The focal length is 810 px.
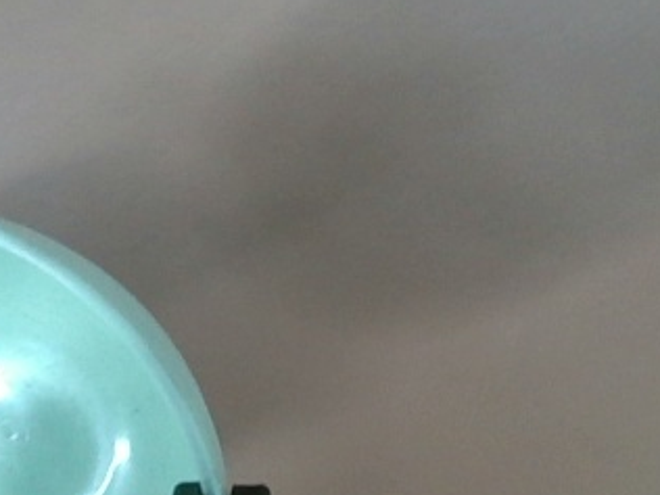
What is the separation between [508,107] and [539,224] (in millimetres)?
47

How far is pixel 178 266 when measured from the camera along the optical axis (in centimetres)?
31.9

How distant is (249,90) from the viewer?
29.5 centimetres

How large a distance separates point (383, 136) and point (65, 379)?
0.16 metres

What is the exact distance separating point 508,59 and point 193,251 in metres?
0.14

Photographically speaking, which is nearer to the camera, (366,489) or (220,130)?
(220,130)

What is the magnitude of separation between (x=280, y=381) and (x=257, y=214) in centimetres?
7.3

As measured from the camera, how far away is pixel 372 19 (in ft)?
0.94

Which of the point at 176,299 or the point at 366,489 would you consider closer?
the point at 176,299

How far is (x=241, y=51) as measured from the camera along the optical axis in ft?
0.95

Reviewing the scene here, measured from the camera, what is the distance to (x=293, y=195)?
30.9cm

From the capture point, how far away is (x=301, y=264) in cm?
31.9

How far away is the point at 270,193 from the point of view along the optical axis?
1.013 ft

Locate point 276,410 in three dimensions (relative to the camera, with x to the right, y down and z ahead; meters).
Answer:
(-0.023, 0.068, 0.341)

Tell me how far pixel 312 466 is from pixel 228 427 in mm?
40

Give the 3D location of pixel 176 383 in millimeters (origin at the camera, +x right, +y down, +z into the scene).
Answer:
(-29, 25, 150)

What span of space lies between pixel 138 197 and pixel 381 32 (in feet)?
0.36

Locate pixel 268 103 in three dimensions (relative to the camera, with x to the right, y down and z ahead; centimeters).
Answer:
(-2.3, -5.3, 29.7)

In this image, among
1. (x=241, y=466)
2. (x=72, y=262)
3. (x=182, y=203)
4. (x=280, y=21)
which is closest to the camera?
(x=72, y=262)

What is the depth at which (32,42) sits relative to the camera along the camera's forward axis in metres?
0.29

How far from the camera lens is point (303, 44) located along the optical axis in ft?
0.95

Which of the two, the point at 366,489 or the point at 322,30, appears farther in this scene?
the point at 366,489

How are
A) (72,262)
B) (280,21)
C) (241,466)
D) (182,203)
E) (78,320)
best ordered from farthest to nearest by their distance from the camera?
(241,466) → (182,203) → (280,21) → (78,320) → (72,262)
